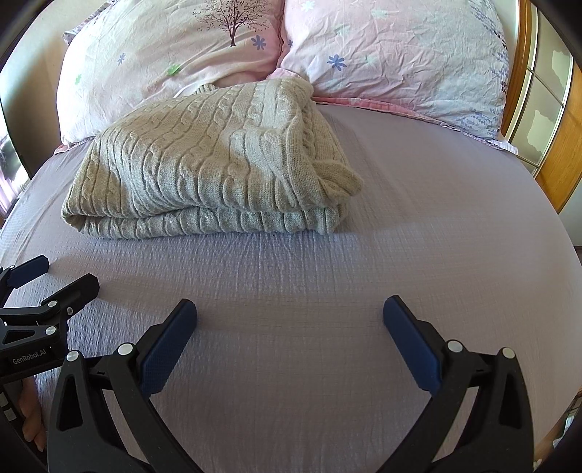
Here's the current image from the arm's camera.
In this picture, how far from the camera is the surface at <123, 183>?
12.9 cm or so.
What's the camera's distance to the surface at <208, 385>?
About 10.1 cm from the camera.
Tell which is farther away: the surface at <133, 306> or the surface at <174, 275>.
the surface at <174, 275>
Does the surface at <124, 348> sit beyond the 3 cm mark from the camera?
Yep
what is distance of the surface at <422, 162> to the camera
Somewhere near 22.9 cm.
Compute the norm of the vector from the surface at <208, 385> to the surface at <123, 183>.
approx 12.4 cm
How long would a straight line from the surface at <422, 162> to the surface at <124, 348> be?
They're about 27.5 cm apart.
